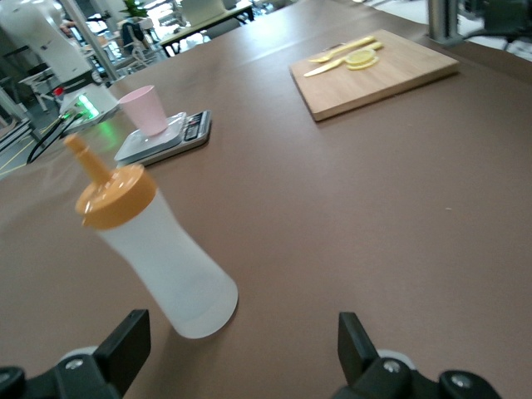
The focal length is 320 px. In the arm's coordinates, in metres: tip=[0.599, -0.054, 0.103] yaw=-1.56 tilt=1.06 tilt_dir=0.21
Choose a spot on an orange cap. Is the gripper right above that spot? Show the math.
Orange cap: at (119, 193)
Spot straight below the gripper: (304, 396)
Gap right in the picture: about -0.063 m
Gap up in the picture: about 0.066 m
Picture right, in the arm's axes = (cos(yaw), sin(yaw)) = (cos(-1.56), sin(-1.56)) = (0.011, -1.000)
Picture up, in the arm's axes = (-sin(yaw), cos(yaw)) = (1.000, 0.011)
Move = gap right * picture right + gap up * picture up = -0.063 * (0.011, -1.000) + 0.066 * (1.000, 0.011) = (0.065, 0.064) m
Goal = tip + move = (0.599, -0.054) + (0.065, 0.064) = (0.664, 0.010) m
Distance to move = sqrt(0.065^2 + 0.064^2) = 0.091 m
Lined up (within 0.02 m)? 0.091 >= 0.02, so no
